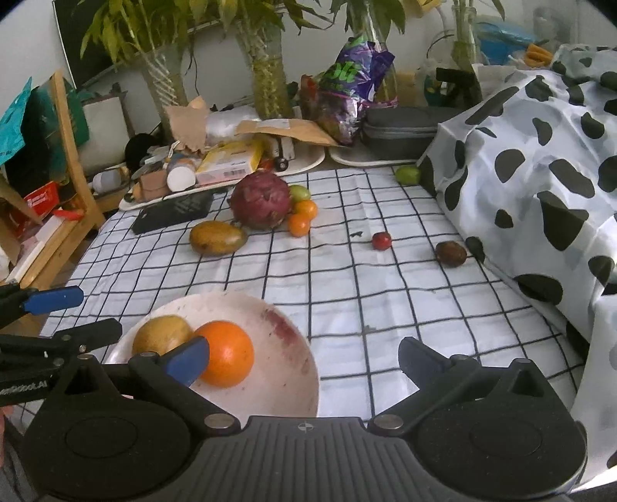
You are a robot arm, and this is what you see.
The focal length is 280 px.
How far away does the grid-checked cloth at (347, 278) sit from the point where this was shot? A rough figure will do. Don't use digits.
Two hundred ninety-two millimetres

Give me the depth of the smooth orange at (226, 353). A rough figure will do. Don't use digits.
One hundred ninety-five millimetres

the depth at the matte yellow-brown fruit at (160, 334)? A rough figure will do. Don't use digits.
Two hundred five millimetres

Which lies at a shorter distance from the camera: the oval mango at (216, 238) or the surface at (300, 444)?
The surface at (300, 444)

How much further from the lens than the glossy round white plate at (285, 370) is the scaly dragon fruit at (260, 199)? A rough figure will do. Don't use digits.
One hundred thirteen millimetres

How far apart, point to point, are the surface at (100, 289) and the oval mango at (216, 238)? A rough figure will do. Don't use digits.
Two hundred nine millimetres

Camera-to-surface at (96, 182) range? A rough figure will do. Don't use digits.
Seven hundred ninety-nine millimetres

